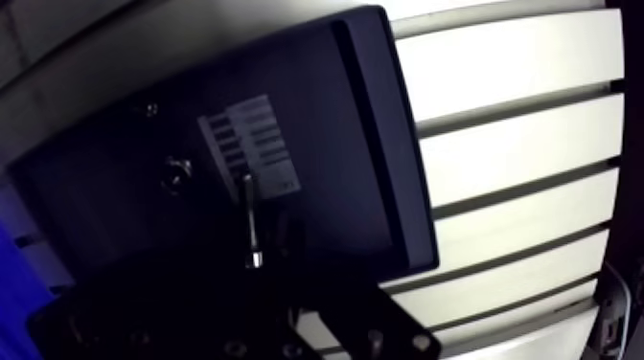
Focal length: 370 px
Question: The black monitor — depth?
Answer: 16.2 cm

